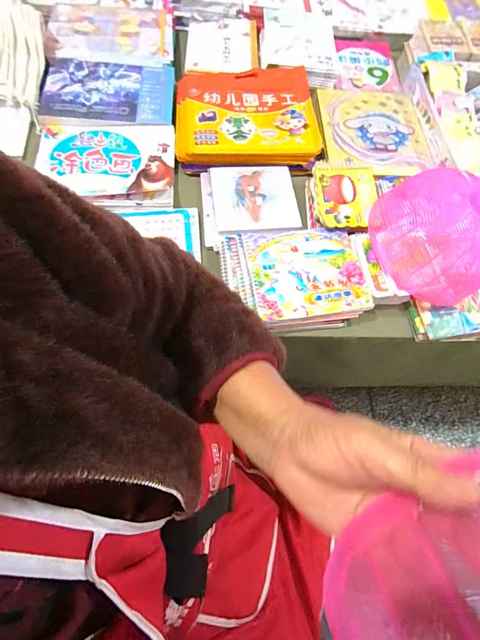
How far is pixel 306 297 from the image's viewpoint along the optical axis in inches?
23.53

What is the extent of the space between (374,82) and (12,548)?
117.3 cm

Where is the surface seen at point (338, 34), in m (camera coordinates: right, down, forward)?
(0.288, -0.839, 0.973)

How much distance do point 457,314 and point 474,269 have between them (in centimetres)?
11.1

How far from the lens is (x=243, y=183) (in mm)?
706

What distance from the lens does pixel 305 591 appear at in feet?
1.661

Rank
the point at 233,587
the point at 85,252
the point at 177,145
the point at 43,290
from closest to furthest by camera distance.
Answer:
the point at 43,290 < the point at 85,252 < the point at 233,587 < the point at 177,145

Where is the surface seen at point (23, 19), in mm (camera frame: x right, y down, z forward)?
(-504, -701, 774)

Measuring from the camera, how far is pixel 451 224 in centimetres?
55.0

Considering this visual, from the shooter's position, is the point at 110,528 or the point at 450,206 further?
the point at 450,206

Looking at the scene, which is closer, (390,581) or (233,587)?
(390,581)

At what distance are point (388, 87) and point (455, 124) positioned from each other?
22.7cm

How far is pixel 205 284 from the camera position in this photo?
32.5cm

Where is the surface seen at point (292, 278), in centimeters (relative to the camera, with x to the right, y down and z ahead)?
(9.7, -7.7, 61.1)

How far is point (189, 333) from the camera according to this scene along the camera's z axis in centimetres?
28.2

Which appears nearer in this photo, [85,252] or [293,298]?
[85,252]

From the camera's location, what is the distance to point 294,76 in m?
0.801

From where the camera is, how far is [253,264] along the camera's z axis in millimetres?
609

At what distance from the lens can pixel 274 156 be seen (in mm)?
721

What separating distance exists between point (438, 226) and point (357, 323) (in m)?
0.212

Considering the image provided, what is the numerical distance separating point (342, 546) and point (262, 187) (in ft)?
2.135

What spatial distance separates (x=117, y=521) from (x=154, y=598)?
60 mm

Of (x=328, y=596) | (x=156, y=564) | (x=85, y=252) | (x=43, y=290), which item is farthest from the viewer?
(x=156, y=564)
